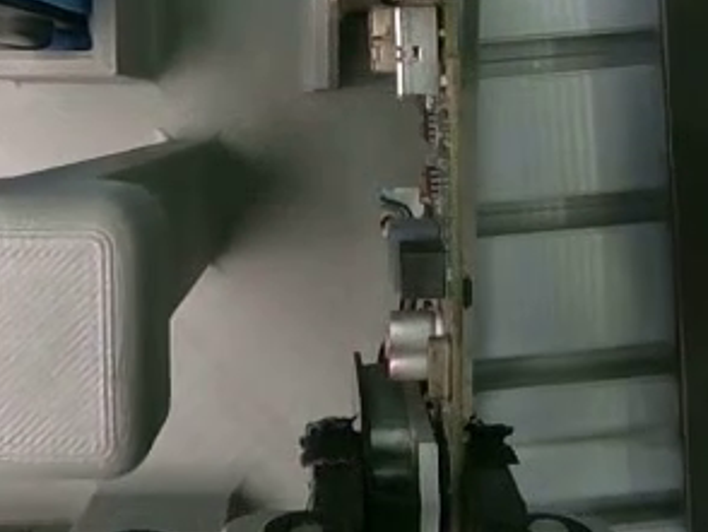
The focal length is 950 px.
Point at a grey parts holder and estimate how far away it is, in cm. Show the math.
Position in the image: (15, 297)
Edge pixels: (42, 174), (42, 477)
Apparent size = 477 - 174 = 303 px
Physical size: about 3.1 cm
Depth = focal length * physical size / apparent size = 950 * 3.1 / 303 = 9.7 cm
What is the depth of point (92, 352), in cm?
9.2
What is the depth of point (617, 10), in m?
0.234
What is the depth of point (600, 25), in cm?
23.4
